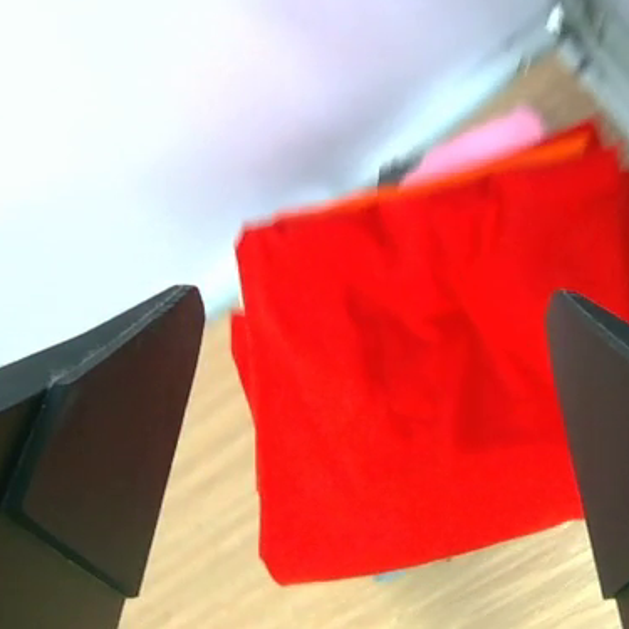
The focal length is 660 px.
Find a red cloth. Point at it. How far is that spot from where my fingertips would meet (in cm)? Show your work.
Where the fingertips would meet: at (369, 305), depth ≈ 14.9 cm
Red cloth: at (391, 356), depth ≈ 37.9 cm
Ahead = object depth − fingertip depth = 37.9 − 14.9 = 23.0 cm
Right of the fingertips ≈ 0.9 cm
Down from the fingertips ≈ 5.7 cm
Straight-line distance = √(ahead² + right² + down²) = √(23.0² + 0.9² + 5.7²) = 23.7 cm
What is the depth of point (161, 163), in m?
0.421
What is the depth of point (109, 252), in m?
0.472
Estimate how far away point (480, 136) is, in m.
0.502
